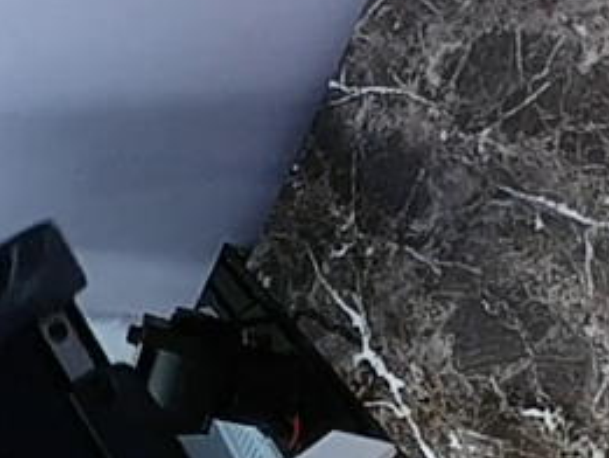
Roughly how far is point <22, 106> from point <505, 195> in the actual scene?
Close to 412 millimetres.
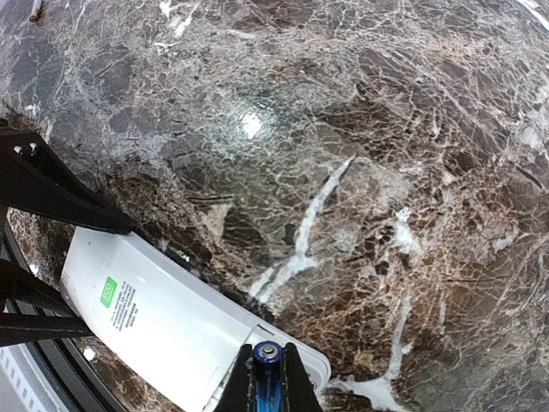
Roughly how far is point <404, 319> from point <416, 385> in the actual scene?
Close to 32 millimetres.
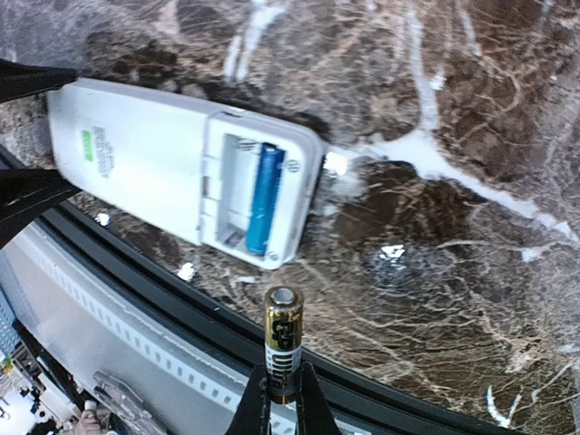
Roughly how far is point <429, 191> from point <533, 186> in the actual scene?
Close to 37 millimetres.
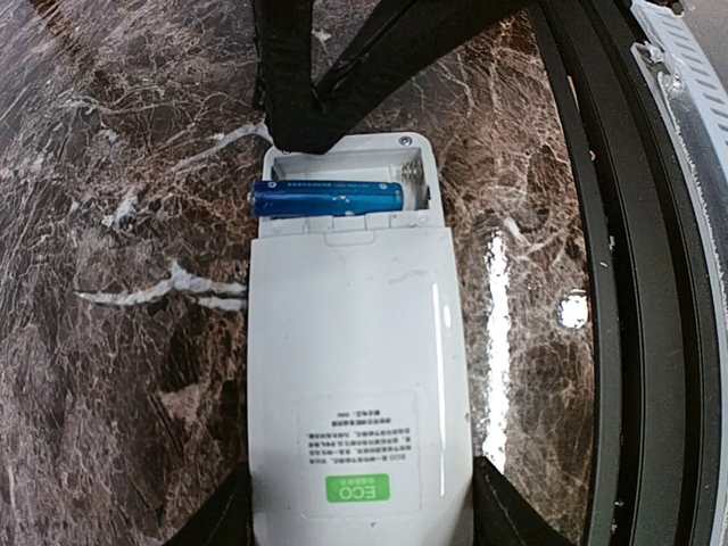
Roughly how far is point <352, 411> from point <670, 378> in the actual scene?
Close to 107 millimetres.
